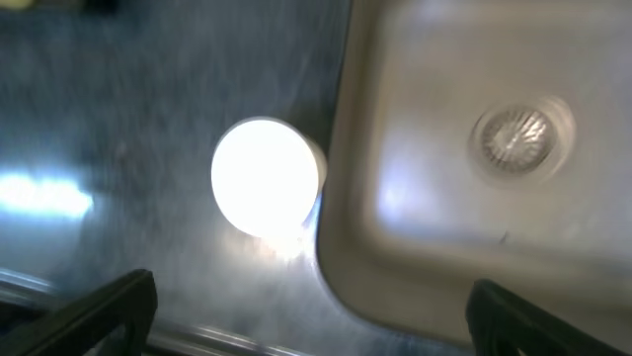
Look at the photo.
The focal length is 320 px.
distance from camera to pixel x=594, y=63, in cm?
The camera is 24 centimetres from pixel x=594, y=63.
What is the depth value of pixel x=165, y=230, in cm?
Around 33 centimetres.
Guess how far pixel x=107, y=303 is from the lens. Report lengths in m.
0.08 metres.
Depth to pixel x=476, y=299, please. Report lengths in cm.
Its depth is about 9 centimetres.
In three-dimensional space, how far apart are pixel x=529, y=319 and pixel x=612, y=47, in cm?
27 centimetres or so.
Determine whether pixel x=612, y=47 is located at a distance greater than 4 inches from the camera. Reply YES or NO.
YES
